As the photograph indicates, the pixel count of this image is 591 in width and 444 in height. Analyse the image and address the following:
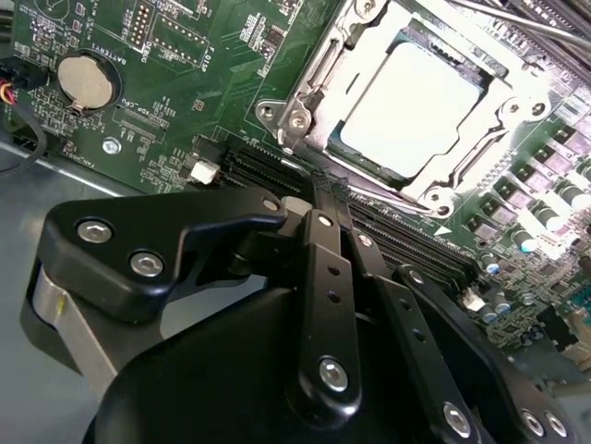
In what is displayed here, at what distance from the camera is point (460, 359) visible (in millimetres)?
95

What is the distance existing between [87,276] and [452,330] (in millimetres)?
90

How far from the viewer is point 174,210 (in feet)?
0.294

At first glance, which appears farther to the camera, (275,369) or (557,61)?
(557,61)

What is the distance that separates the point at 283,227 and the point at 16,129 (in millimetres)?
128

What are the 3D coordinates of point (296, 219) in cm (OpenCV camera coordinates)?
(0.1, 0.0, 12.3)

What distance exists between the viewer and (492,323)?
21.8 centimetres

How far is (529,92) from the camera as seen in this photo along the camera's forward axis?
0.141 m

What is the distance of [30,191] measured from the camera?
14.3cm

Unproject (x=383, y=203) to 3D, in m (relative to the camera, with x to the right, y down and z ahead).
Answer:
(0.042, -0.008, 0.171)

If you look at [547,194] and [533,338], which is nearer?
[547,194]

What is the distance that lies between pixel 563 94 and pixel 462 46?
0.049m

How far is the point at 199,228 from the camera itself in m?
0.089

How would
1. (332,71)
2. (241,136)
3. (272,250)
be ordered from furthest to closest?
(241,136), (332,71), (272,250)

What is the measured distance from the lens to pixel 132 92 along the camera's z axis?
0.477 ft

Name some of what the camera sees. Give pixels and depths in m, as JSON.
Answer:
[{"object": "cpu cover", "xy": [421, 92], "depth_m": 0.135}, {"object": "motherboard", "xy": [165, 101], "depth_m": 0.147}]

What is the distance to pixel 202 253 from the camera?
9.6cm

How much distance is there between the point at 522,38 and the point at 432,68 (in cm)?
3.5
